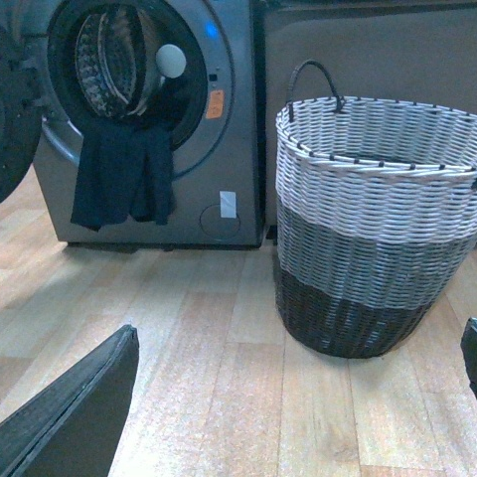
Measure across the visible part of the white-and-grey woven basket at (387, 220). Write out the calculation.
Real span ≈ 51.8 cm
Opposite edges: (394, 345), (415, 103)
Span in pixels = √((415 − 394)² + (345 − 103)²) = 243 px
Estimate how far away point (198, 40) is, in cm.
84.5
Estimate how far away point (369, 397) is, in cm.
73.3
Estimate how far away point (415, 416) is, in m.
0.693
